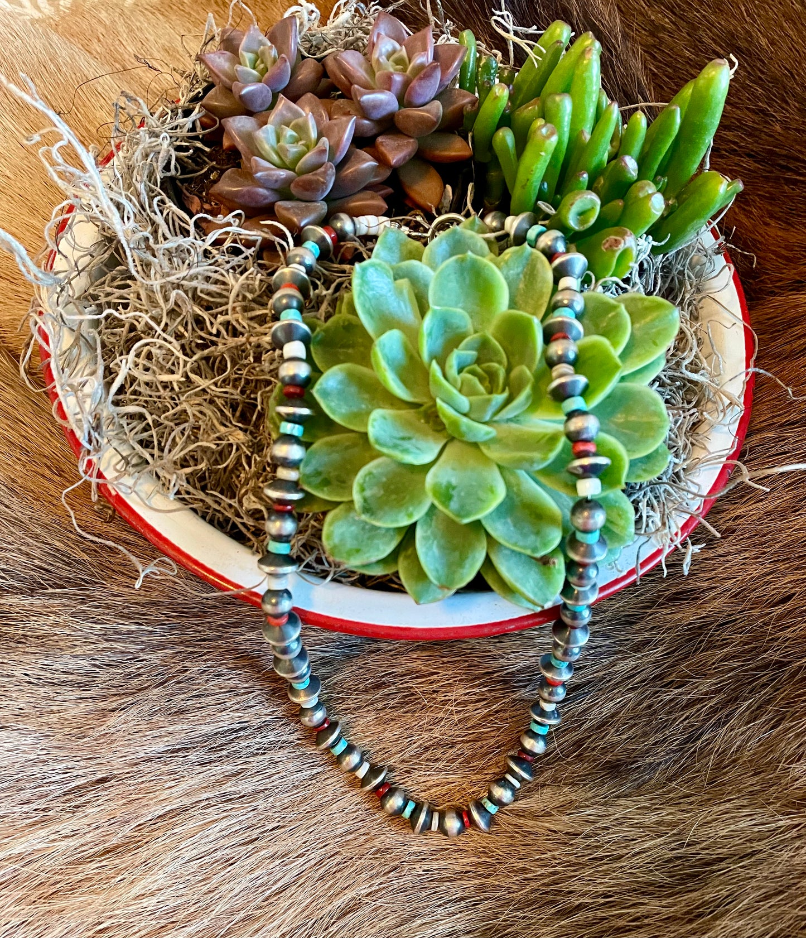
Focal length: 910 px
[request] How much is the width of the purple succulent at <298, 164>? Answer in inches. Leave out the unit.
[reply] 1.9
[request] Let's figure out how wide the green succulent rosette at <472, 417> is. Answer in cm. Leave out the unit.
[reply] 10.2
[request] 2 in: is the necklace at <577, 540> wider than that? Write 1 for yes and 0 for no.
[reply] 1
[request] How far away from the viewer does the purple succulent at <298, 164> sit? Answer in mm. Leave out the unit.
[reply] 274
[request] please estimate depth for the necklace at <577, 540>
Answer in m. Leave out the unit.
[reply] 0.249
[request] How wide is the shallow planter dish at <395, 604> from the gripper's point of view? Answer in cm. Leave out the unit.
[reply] 18.2
